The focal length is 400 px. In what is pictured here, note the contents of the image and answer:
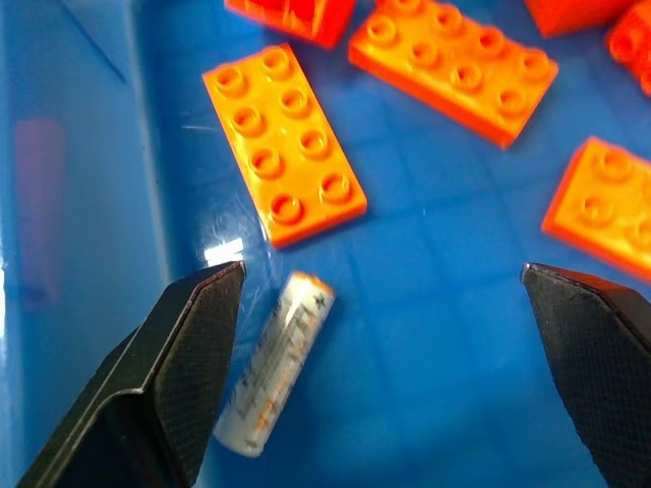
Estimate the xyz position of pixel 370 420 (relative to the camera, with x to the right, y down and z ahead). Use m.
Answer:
(0.013, 0.046, 0.103)

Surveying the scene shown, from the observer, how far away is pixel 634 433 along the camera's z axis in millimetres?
65

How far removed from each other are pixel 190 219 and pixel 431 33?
98mm

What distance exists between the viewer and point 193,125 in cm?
12.6

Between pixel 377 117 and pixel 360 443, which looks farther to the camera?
pixel 377 117

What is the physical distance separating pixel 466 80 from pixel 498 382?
9.1 cm

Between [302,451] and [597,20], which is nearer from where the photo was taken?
[302,451]

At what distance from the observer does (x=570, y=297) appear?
0.083 meters

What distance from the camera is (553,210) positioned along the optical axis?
0.384 feet

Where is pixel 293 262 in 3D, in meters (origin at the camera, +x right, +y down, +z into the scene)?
(-0.008, 0.006, 0.115)

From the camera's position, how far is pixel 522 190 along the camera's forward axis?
124mm

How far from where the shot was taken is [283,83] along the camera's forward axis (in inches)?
4.88

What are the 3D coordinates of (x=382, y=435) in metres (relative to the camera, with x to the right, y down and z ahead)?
(0.016, 0.049, 0.102)

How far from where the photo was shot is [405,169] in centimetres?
12.6

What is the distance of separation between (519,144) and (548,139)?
0.033ft

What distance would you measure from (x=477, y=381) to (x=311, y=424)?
0.045 metres

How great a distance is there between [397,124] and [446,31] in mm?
33

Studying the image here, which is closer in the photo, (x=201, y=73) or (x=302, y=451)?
(x=302, y=451)

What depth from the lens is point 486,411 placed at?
10.4 centimetres

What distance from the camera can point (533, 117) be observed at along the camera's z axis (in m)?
0.131
